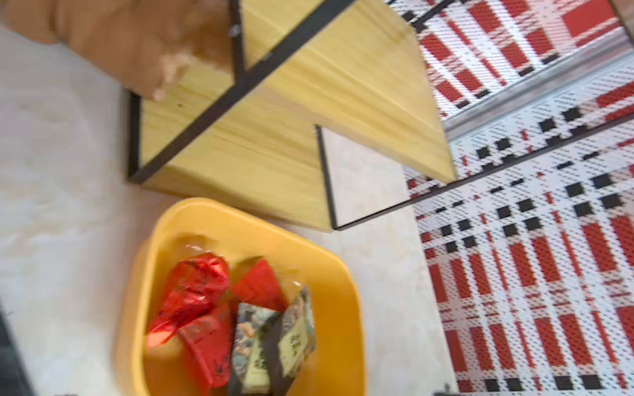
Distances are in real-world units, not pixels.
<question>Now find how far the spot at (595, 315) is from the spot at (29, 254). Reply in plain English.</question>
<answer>The distance of the spot at (29, 254) from the spot at (595, 315) is about 72.2 centimetres.</answer>
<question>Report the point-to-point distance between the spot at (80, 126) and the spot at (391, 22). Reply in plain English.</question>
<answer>Going straight from the spot at (80, 126) to the spot at (391, 22) covers 34.4 centimetres.</answer>
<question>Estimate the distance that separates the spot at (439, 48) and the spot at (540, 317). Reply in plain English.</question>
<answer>The spot at (439, 48) and the spot at (540, 317) are 42.4 centimetres apart.</answer>
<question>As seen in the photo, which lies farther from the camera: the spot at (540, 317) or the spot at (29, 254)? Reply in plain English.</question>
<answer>In terms of distance to the camera, between the spot at (540, 317) and the spot at (29, 254) the larger belongs to the spot at (540, 317).</answer>
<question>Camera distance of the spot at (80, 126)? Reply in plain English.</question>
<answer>In this image, the depth of the spot at (80, 126) is roughly 30.0 centimetres.</answer>
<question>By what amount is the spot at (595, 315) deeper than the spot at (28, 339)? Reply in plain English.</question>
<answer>In this image, the spot at (595, 315) is behind the spot at (28, 339) by roughly 39.7 centimetres.</answer>
